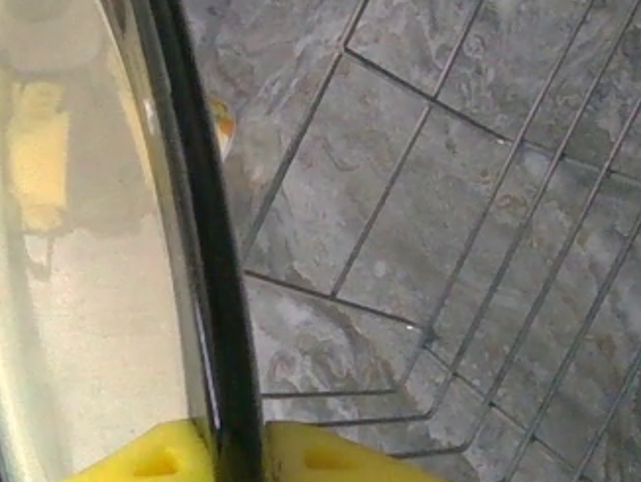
Q1. Estimate the extra distance from the camera to the point at <238, 87> compared with the point at <343, 124>.
a) 13.6 centimetres
b) 8.6 centimetres
c) 21.5 centimetres
A1. a

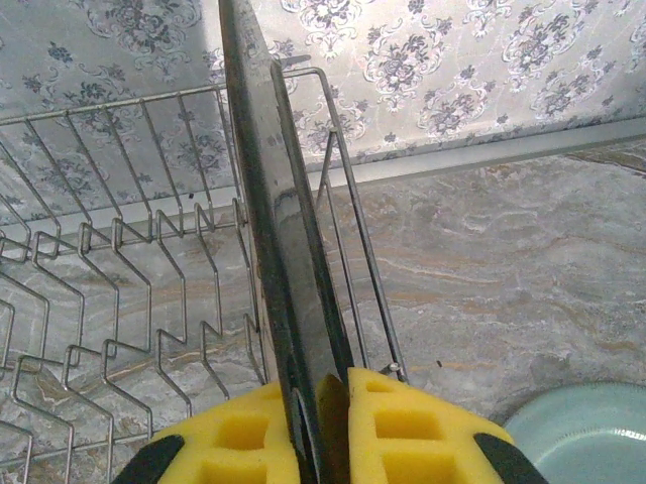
Q2. Estimate the extra distance from the camera to the point at <163, 214> compared with the point at <116, 38>.
a) 16.0 centimetres
b) 10.8 centimetres
A2. b

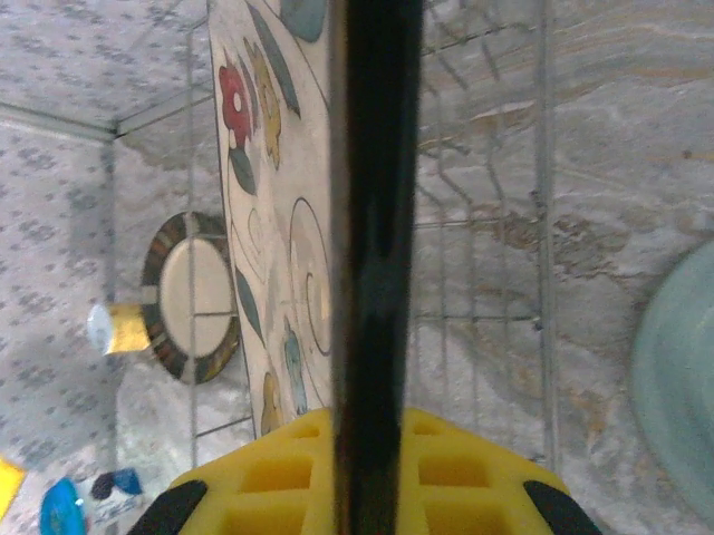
Q3. Estimate the extra distance from the camera to the point at <181, 312> compared with the point at <565, 39>.
a) 27.5 centimetres
b) 16.1 centimetres
A3. a

